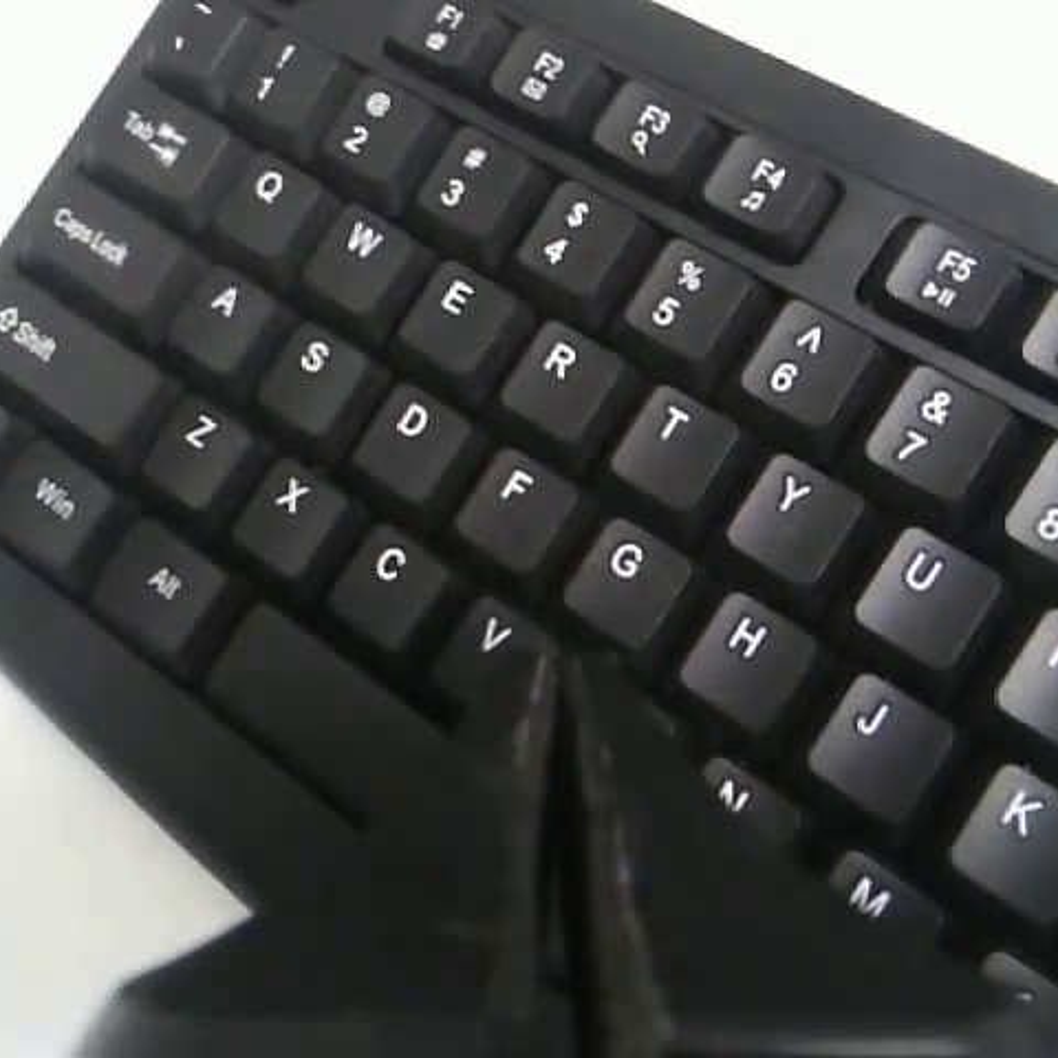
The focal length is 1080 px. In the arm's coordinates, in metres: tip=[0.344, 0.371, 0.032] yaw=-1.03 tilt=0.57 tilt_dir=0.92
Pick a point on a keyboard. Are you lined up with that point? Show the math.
Keyboard: pixel (411, 342)
Where the gripper would land: (597, 771)
Error right in the image ≈ -0.030 m
Error up in the image ≈ 0.061 m
Image right, in the arm's axes = (cos(yaw), sin(yaw)) = (cos(-1.03), sin(-1.03)) = (0.515, -0.857)
Image up, in the arm's axes = (-sin(yaw), cos(yaw)) = (0.857, 0.515)
Move = error right * image right + error up * image up = -0.030 * (0.515, -0.857) + 0.061 * (0.857, 0.515) = (0.037, 0.057) m
New position = tip + move = (0.344, 0.371) + (0.037, 0.057) = (0.381, 0.428) m
Distance to move = sqrt(0.037^2 + 0.057^2) = 0.068 m
Lined up (within 0.02 m)? 0.068 >= 0.02, so no
